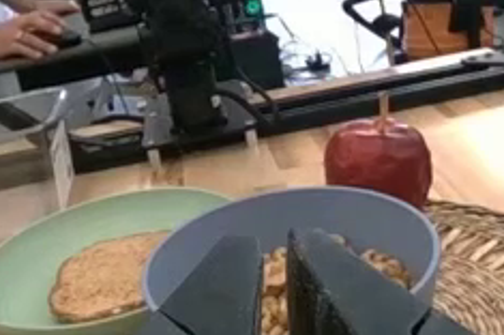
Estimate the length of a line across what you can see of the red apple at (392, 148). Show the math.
Physical size ≈ 6.5 cm
Opposite edges: (335, 133), (430, 159)
Size in the image = √((430 - 335)² + (159 - 133)²) = 98 px
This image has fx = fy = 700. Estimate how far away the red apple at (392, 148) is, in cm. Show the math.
Depth = focal length × physical size / size in the image = 700 × 6.5 / 98 = 46.4 cm
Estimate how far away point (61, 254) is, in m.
0.540
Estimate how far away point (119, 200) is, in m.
0.577
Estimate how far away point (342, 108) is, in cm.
77.3
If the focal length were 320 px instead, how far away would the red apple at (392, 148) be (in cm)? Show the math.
Depth = focal length × physical size / size in the image = 320 × 6.5 / 98 = 21.2 cm
